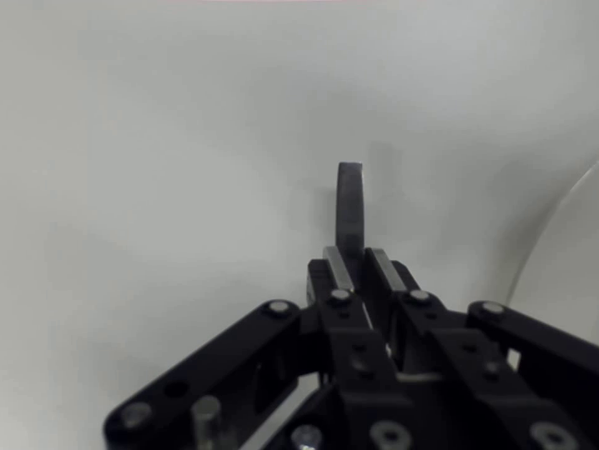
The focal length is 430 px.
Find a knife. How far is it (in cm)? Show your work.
Position in the image: (350, 200)
Endpoints: (349, 162), (349, 264)
Apparent span = 264 − 162 = 102 px
Actual span ≈ 4.2 cm
Distance from the camera = focal length × actual span / apparent span = 430 × 4.2 / 102 = 17.7 cm
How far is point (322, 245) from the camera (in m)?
0.191
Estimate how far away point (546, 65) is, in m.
0.182
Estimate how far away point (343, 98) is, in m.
0.190
